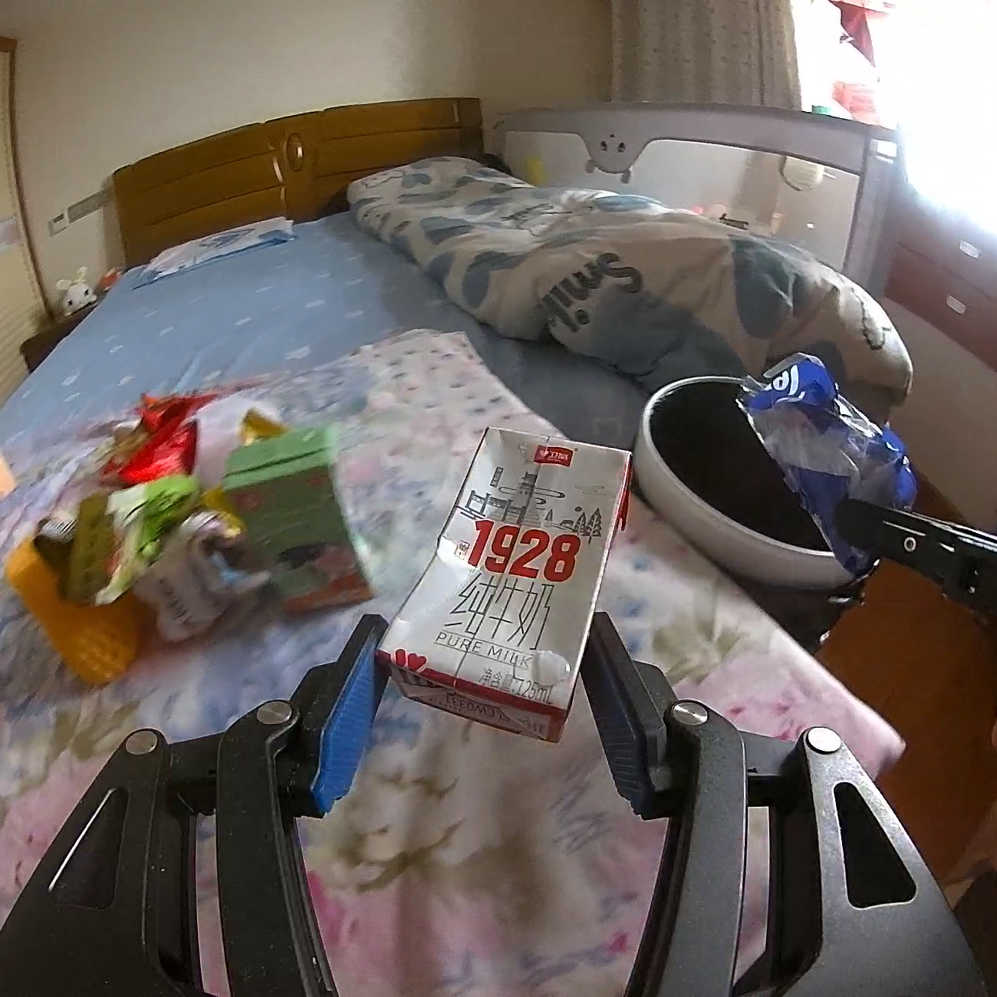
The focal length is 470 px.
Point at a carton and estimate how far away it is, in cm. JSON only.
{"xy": [485, 642], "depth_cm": 10.4}
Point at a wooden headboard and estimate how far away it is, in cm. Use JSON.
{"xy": [293, 167], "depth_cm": 161.2}
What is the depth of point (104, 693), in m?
0.178
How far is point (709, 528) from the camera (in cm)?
24.1
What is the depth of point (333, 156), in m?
1.648
